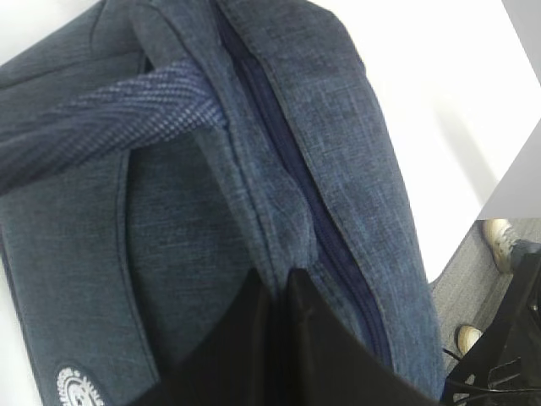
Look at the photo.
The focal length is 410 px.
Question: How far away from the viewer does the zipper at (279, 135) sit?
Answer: 131mm

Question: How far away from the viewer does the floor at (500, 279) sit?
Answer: 1553mm

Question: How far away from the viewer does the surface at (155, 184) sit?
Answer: 136mm

